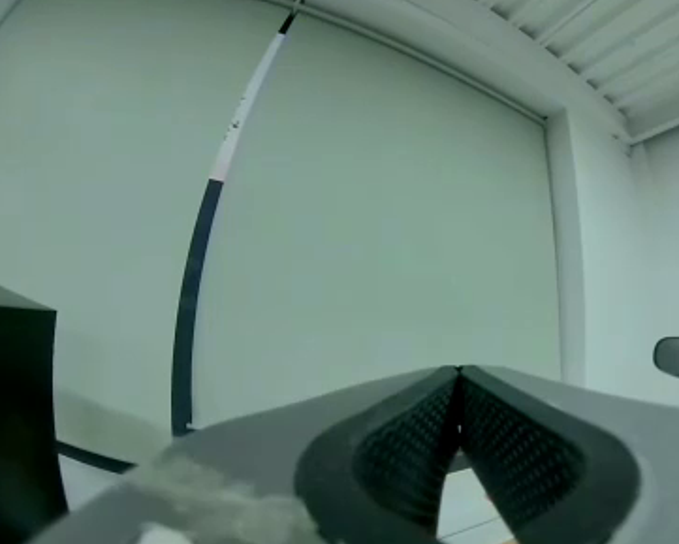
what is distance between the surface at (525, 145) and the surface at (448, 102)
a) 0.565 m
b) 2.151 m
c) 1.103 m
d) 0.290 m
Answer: a) 0.565 m
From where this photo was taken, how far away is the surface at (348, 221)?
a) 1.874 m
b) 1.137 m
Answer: b) 1.137 m
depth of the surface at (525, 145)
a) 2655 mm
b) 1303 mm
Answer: b) 1303 mm
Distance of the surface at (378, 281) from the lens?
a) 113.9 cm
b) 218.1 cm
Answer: a) 113.9 cm
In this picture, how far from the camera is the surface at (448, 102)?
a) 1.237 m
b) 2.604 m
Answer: a) 1.237 m
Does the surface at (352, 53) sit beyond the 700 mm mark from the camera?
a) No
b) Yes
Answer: b) Yes
